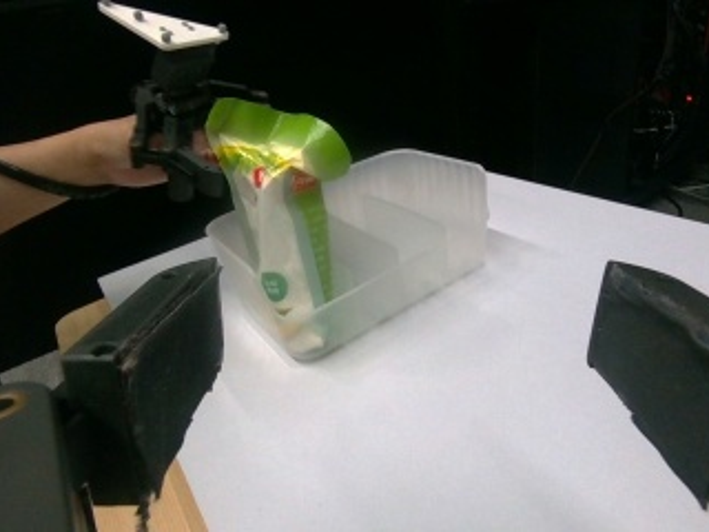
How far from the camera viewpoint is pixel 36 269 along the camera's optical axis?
122.1 cm

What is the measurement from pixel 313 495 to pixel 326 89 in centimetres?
126.4

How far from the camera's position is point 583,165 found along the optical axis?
1.587 m

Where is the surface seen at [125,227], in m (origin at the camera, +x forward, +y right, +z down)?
(1.284, -0.610, -0.103)

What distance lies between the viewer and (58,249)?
4.022ft

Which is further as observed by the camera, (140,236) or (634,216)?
(140,236)

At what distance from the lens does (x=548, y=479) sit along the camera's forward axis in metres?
0.267

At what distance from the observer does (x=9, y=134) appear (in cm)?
101.2

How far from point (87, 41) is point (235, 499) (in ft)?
3.560

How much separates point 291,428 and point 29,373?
4.564ft

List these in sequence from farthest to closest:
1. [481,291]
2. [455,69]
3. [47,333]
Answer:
[455,69], [47,333], [481,291]

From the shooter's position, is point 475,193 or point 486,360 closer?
point 486,360

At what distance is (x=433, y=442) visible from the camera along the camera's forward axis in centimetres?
30.1

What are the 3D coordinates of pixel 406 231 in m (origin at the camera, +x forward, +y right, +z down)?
(0.461, 0.050, -0.033)

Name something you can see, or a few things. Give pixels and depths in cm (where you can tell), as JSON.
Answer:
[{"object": "divider", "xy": [377, 249], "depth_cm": 41.4}, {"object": "pouch", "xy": [282, 211], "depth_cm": 35.2}, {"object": "container", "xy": [422, 211]}]

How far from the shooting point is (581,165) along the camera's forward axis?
1591 mm

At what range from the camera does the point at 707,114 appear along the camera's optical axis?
1.819 meters

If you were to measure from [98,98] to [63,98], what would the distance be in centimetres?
6.9
